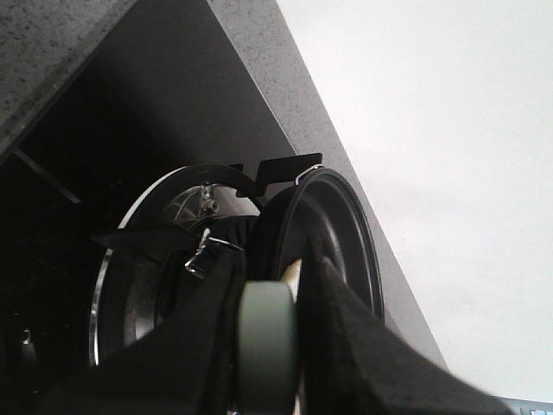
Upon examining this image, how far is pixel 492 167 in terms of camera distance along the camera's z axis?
47.0 centimetres

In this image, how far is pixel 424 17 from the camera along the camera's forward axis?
362 millimetres

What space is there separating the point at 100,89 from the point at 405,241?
0.530m

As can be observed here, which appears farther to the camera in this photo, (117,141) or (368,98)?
(368,98)

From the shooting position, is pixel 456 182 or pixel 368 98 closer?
pixel 368 98

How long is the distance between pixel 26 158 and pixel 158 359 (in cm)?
14.8

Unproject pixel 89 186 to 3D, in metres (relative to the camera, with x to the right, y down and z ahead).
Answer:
(-0.089, -0.001, 0.202)

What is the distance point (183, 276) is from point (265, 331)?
13.2 centimetres

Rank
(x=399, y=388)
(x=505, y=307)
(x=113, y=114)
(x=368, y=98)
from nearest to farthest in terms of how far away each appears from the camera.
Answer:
(x=399, y=388)
(x=113, y=114)
(x=368, y=98)
(x=505, y=307)

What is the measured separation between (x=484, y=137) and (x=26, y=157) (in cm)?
41.5

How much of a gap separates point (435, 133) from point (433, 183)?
86 mm

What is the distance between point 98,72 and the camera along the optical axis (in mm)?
212

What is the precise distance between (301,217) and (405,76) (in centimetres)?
22.3

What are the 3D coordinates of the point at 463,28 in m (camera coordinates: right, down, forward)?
(0.156, -0.134, 0.359)

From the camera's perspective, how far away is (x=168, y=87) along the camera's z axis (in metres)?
0.254

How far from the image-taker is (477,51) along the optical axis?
1.217ft

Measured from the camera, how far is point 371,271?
0.295 metres

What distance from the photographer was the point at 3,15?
17.5 centimetres

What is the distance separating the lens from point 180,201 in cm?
23.1

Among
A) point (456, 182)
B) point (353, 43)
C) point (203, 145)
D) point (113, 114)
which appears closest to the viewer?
point (113, 114)

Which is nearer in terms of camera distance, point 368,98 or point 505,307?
point 368,98

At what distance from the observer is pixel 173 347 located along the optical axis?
6.9cm

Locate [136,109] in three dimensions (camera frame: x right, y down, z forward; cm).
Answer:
(-7.7, -4.3, 23.2)
